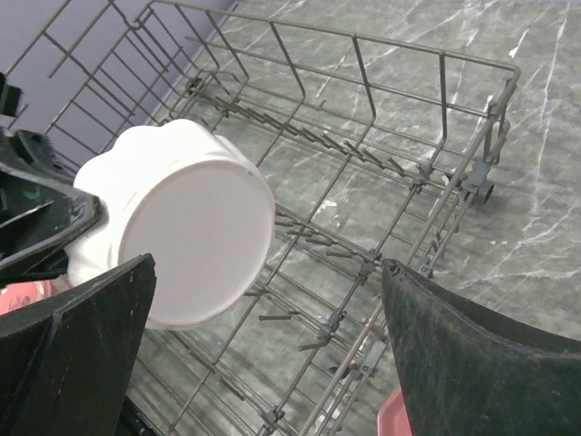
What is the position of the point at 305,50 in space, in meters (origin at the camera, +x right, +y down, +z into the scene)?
(0.024, -0.272, 0.638)

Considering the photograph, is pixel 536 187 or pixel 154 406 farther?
pixel 154 406

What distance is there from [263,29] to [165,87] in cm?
21.0

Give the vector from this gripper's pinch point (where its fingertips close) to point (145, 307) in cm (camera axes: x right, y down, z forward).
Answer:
(-4.2, 1.4, -0.9)

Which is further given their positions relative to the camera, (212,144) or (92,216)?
(212,144)

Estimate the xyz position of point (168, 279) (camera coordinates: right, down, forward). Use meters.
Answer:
(-0.072, 0.036, 0.231)

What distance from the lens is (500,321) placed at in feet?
0.291

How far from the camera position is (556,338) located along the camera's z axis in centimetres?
7.8

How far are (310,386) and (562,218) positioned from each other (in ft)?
1.014

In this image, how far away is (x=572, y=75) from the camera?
0.462m

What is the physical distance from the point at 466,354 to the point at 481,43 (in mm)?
559

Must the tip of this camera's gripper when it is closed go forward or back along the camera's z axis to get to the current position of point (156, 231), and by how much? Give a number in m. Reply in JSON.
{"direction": "forward", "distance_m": 0.067}

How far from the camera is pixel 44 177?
0.714 feet

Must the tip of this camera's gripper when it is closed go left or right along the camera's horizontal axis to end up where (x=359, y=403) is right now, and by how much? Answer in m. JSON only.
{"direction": "right", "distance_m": 0.077}

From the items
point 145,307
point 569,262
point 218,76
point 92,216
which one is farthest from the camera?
point 218,76

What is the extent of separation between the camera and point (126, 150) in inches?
8.69

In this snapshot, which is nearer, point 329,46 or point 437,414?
point 437,414

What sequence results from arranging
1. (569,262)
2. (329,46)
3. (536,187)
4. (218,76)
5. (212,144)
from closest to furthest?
(212,144)
(569,262)
(536,187)
(329,46)
(218,76)

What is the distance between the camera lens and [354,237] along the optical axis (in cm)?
47.0

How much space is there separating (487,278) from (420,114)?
0.225 metres

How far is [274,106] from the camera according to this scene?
1.998 feet

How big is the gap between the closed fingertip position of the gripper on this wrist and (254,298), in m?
0.343

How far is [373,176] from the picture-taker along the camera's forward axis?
1.627 ft

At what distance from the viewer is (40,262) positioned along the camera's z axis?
224 millimetres

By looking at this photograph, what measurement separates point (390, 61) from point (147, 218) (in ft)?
1.561

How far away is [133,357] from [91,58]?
0.662 m

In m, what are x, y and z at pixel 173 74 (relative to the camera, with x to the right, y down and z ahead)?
(-0.221, -0.272, 0.736)
